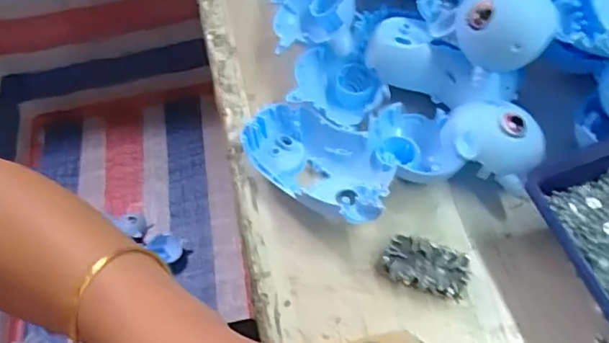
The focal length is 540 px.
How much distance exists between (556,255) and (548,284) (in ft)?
0.07

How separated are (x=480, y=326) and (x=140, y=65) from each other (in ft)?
3.79

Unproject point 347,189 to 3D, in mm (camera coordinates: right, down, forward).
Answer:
(30, 13, 385)

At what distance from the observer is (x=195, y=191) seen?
125.4cm

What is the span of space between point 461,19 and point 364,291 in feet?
0.65

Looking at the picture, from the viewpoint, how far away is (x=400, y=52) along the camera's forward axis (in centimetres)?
41.0

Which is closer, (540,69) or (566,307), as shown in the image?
(566,307)

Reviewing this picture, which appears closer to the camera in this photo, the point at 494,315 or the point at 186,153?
the point at 494,315

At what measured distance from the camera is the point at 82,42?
1.25 metres

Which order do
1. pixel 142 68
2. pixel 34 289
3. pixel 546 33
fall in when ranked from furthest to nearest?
pixel 142 68 > pixel 546 33 > pixel 34 289

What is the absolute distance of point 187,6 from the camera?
46.30 inches

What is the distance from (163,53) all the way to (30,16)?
0.29 meters

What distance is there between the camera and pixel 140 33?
1.26 m

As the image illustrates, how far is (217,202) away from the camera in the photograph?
1226 millimetres

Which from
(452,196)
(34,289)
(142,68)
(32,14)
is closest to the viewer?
(34,289)

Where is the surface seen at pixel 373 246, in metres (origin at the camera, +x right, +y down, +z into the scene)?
(0.048, 0.052, 0.378)

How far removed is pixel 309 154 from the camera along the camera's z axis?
16.15 inches

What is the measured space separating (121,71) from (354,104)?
1039 mm

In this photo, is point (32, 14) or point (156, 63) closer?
point (32, 14)

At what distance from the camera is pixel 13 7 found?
115.9 cm

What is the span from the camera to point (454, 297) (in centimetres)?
34.9

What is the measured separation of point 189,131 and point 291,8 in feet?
3.06

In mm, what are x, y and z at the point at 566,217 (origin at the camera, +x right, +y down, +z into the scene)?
(161, 29, 335)
